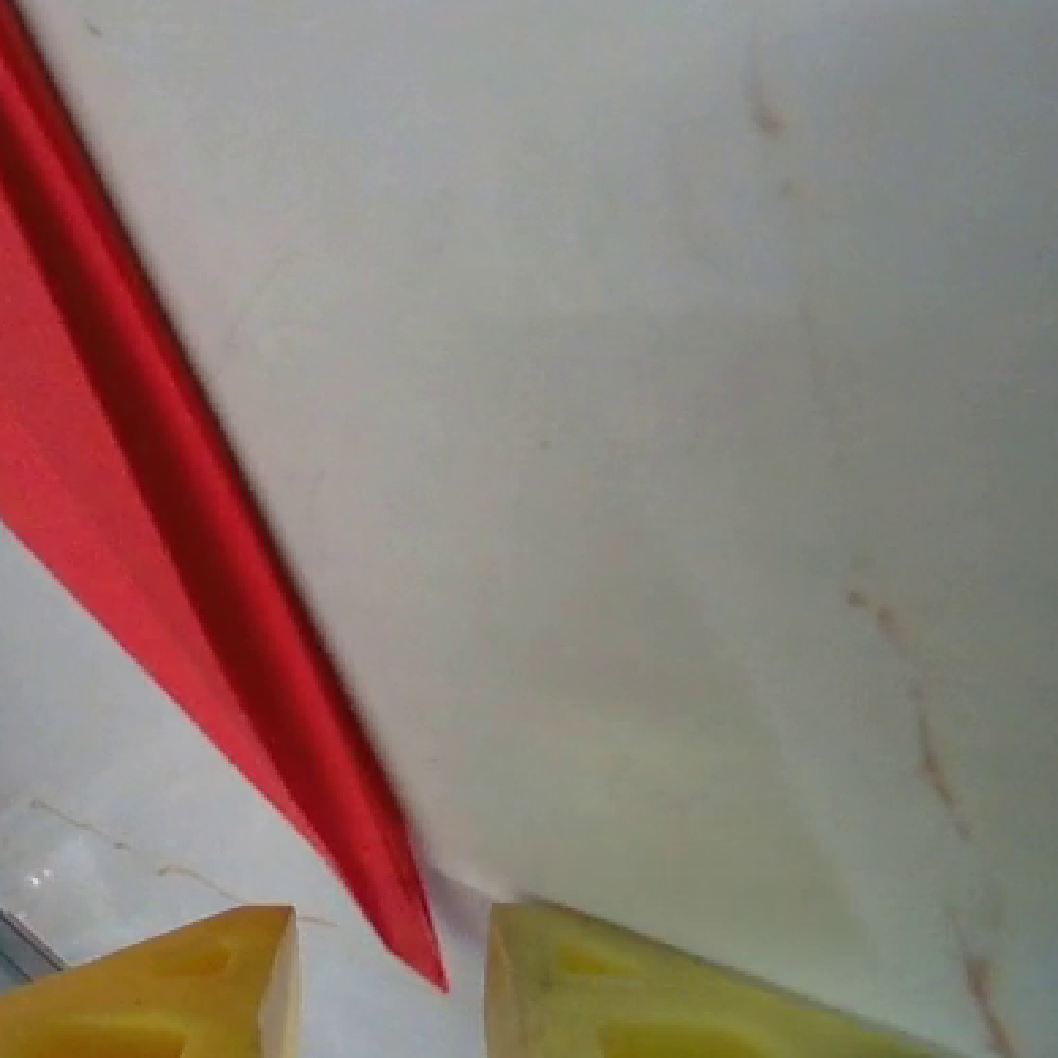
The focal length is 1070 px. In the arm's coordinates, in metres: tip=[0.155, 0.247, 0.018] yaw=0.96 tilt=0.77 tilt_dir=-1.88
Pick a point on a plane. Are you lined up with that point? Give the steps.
Plane: at (58, 384)
Where the gripper would land if it went straight down: (465, 887)
Gap right in the image ≈ -0.049 m
Gap up in the image ≈ 0.037 m
Image right, in the arm's axes = (cos(yaw), sin(yaw)) = (cos(0.96), sin(0.96)) = (0.574, 0.819)
Image up, in the arm's axes = (-sin(yaw), cos(yaw)) = (-0.819, 0.574)
Move = gap right × image right + gap up × image up = -0.049 × (0.574, 0.819) + 0.037 × (-0.819, 0.574) = (-0.058, -0.019) m
Goal = tip + move = (0.155, 0.247) + (-0.058, -0.019) = (0.097, 0.228) m
Length of the move = √((-0.058)² + (-0.019)²) = 0.061 m
Lined up (within 0.02 m)? 0.061 ≥ 0.02, so no
